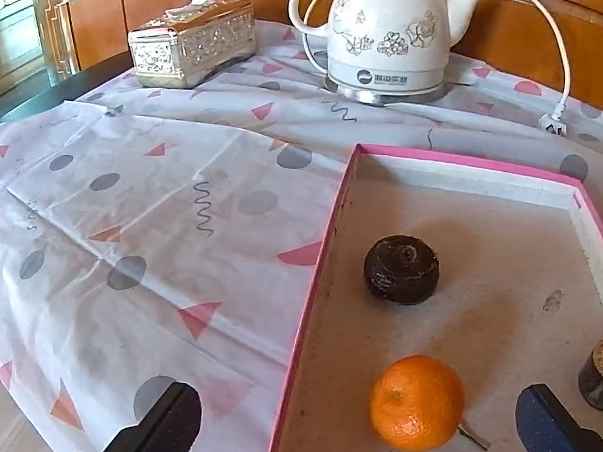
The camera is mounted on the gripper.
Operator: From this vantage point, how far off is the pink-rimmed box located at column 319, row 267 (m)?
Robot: 0.204
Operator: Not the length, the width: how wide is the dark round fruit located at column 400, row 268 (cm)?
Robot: 4.2
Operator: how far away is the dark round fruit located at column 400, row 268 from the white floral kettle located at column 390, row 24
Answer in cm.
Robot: 30.2
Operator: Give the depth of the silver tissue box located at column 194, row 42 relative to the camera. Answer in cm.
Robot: 43.6
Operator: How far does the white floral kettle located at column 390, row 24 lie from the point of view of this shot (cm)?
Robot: 36.1
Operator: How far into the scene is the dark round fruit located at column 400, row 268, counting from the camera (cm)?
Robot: 21.3
